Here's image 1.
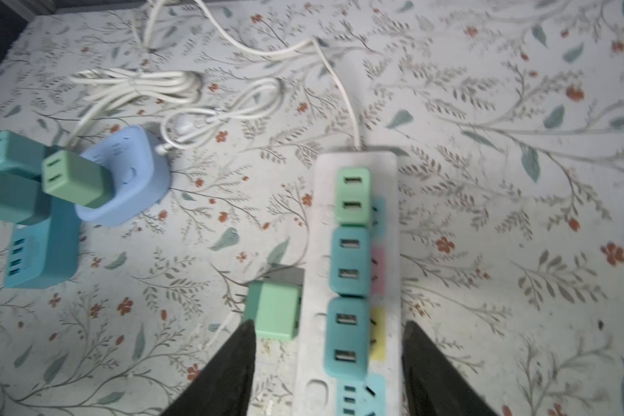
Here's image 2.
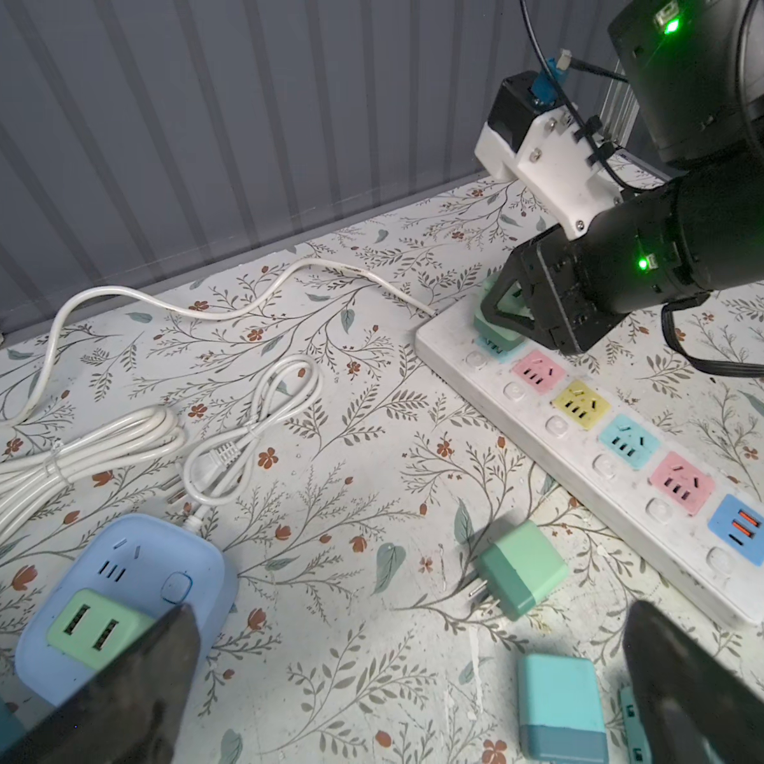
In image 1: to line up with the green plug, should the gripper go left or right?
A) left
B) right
A
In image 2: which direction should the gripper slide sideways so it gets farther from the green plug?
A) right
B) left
B
